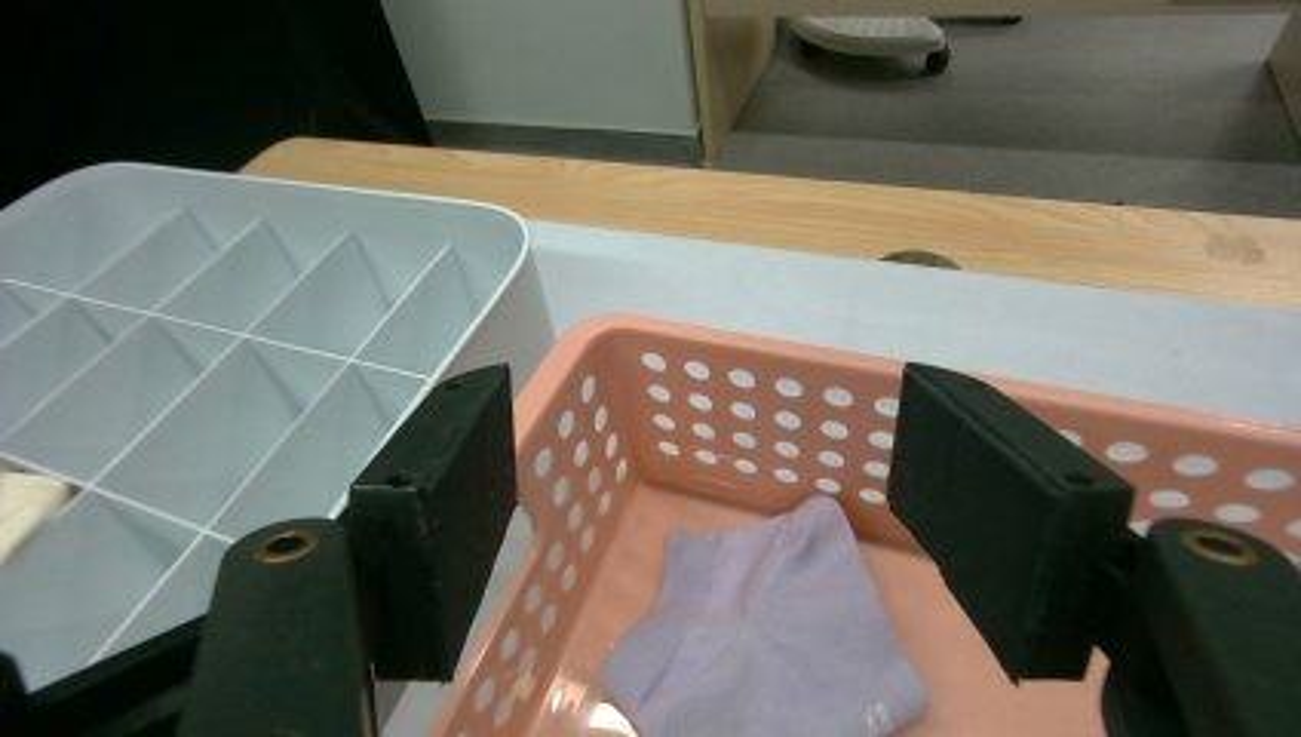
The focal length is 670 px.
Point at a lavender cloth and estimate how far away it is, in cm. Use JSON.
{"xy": [762, 652], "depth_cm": 19.6}
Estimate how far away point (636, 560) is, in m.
0.25
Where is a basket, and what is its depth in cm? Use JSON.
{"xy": [688, 425], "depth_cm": 23.7}
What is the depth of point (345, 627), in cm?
5.5
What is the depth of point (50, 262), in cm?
36.4
